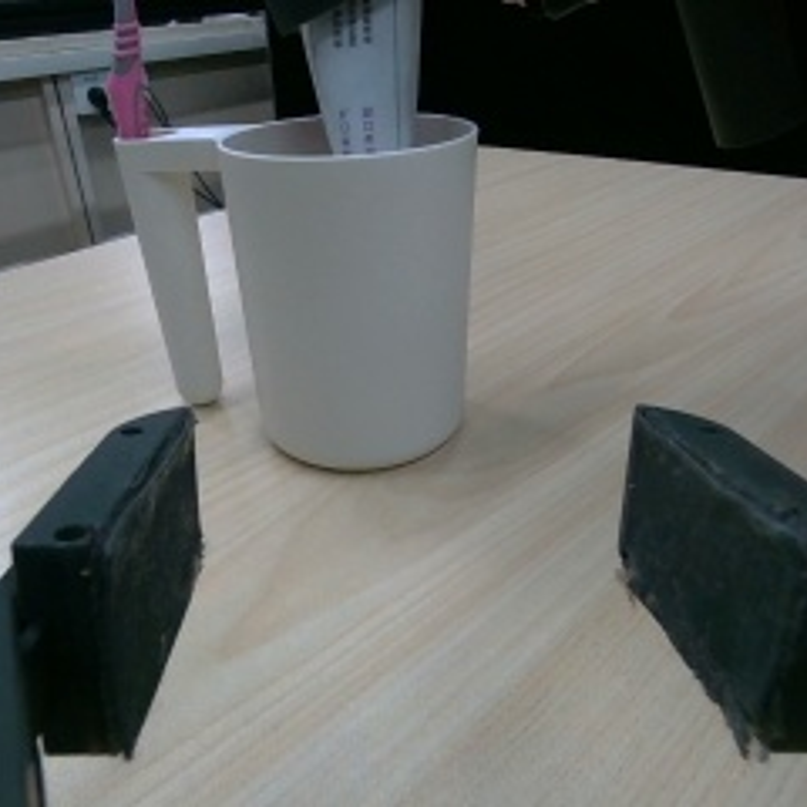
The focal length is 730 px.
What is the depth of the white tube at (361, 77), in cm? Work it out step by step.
True size: about 3.1 cm
Endpoints: (311, 77), (418, 77)
Apparent size = 418 - 311 = 107 px
Depth = focal length * true size / apparent size = 730 * 3.1 / 107 = 21.1 cm
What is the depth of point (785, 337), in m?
0.294
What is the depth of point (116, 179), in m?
1.709
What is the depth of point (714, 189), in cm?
48.6
